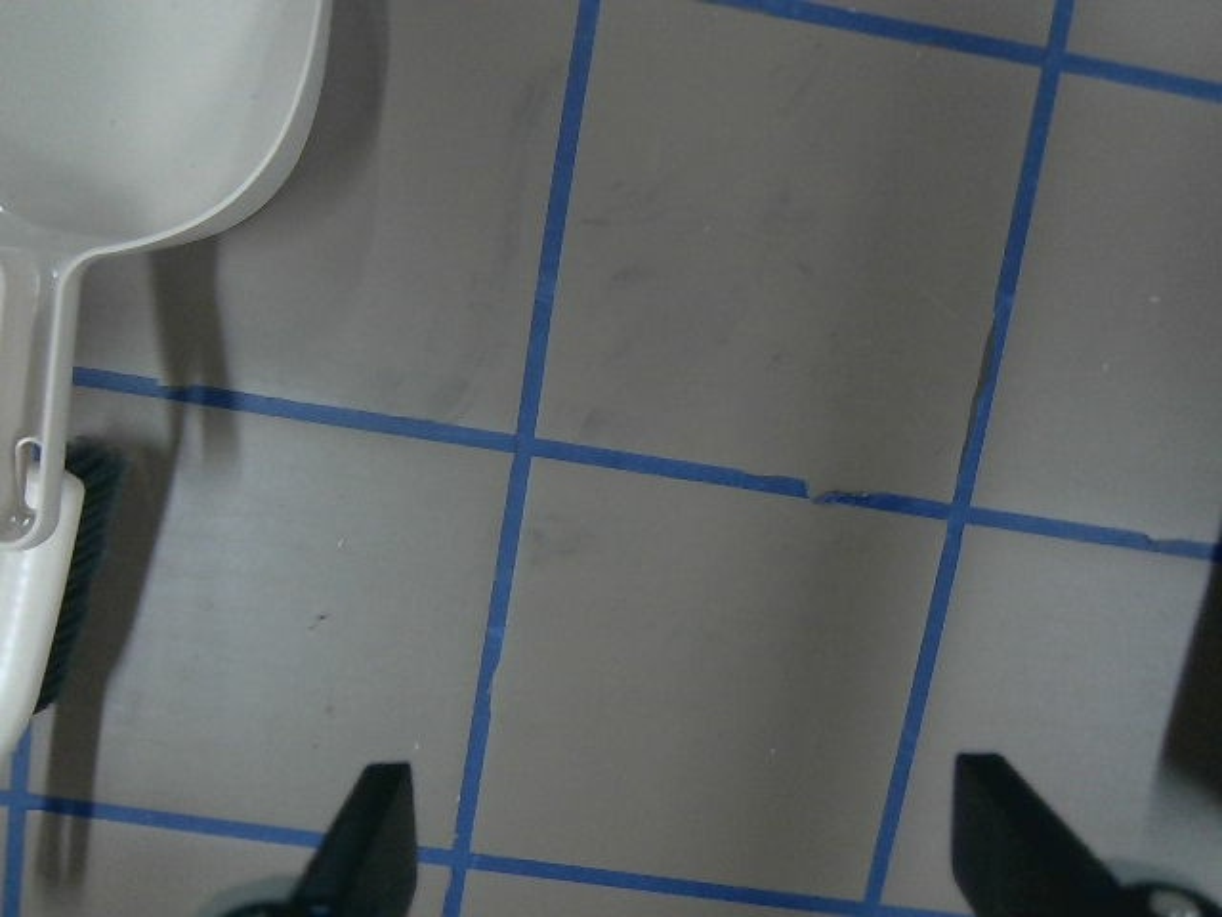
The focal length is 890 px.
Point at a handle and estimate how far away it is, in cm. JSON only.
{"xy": [35, 285], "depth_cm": 37.9}
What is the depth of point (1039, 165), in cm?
45.0
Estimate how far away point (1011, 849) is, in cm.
12.4
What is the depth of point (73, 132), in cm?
43.1
